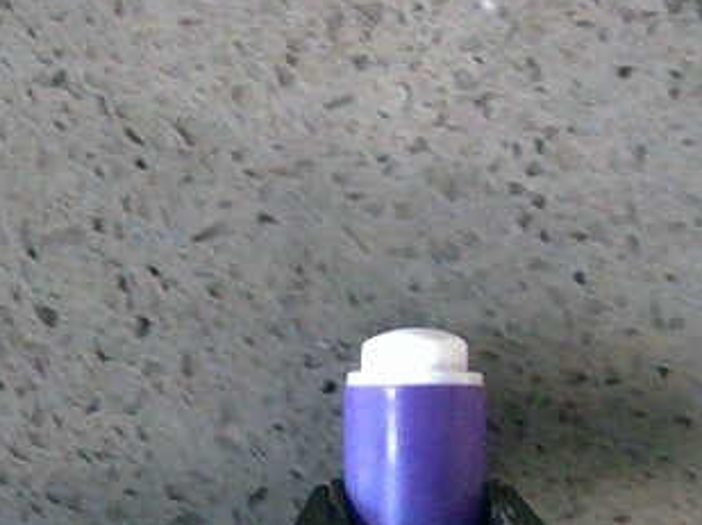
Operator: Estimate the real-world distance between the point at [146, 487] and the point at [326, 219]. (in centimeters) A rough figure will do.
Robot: Around 4 cm.
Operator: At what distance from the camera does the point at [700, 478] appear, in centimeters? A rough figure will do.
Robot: It's 11 cm away.
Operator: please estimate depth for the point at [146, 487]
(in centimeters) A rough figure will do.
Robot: About 11 cm from the camera.
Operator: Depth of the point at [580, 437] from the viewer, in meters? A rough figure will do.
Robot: The point at [580, 437] sits about 0.11 m away.
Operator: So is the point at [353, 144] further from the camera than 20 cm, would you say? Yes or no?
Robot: no
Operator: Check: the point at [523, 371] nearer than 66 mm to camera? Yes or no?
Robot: no
